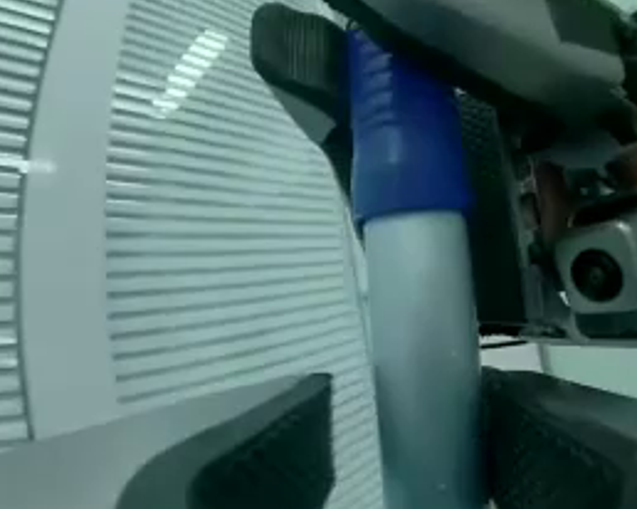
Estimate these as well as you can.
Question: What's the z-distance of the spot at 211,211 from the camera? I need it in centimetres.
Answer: ~53.7 cm

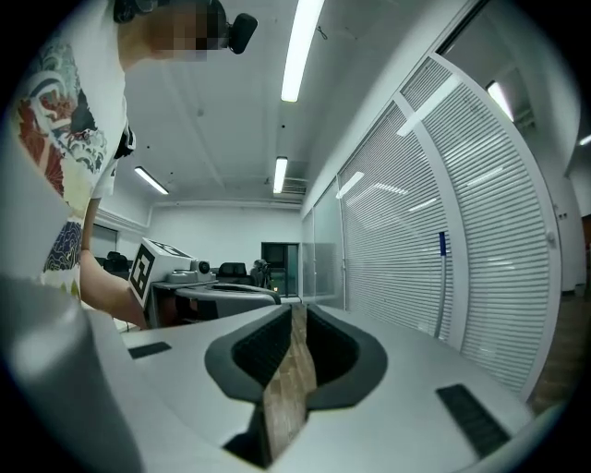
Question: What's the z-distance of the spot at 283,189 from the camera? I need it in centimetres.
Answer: ~403.3 cm

